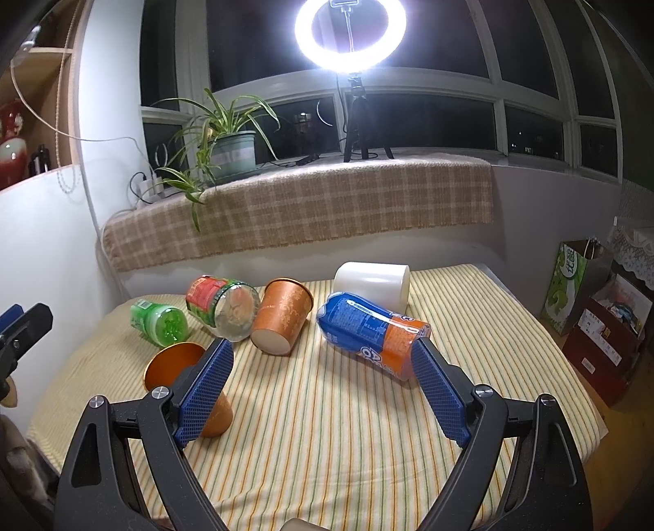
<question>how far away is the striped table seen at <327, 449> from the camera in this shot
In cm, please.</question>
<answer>18.1 centimeters.</answer>
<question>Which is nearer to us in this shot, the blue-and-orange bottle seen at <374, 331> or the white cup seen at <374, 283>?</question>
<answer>That would be the blue-and-orange bottle.</answer>
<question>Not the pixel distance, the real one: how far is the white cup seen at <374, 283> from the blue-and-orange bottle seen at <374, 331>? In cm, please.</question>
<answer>Just about 8.3 centimeters.</answer>
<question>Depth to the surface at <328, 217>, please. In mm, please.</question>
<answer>445 millimeters.</answer>
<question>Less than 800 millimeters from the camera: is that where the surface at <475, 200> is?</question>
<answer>yes</answer>
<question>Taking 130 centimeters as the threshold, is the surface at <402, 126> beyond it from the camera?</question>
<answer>no</answer>
